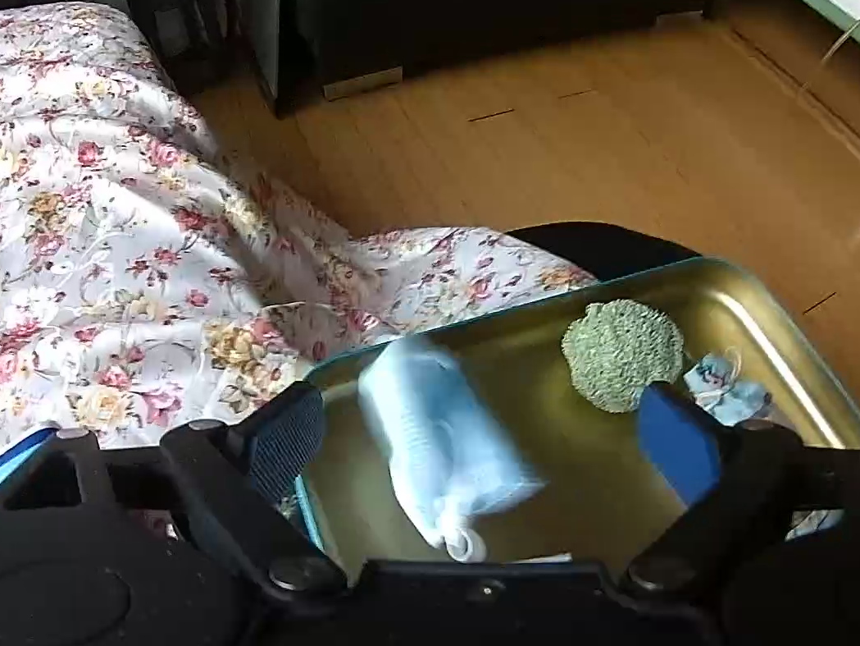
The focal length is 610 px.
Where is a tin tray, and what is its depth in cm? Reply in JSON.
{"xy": [604, 501], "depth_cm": 28.8}
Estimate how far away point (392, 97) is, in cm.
109.1
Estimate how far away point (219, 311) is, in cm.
32.0
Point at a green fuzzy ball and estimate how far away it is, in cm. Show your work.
Position in the image: (623, 345)
Endpoints: (573, 384), (668, 317)
Size in pixels = √((668 − 573)² + (384 − 317)²) = 116 px
Physical size ≈ 6.1 cm
Depth = focal length × physical size ÷ size in pixels = 610 × 6.1 ÷ 116 = 32.1 cm
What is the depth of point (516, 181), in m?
0.97
